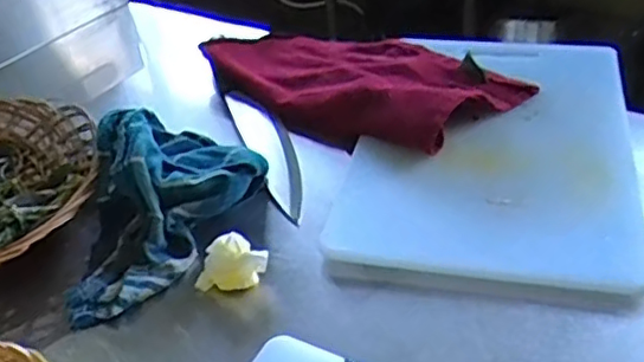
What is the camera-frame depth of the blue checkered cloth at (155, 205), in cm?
50.3
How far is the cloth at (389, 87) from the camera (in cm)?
65.1
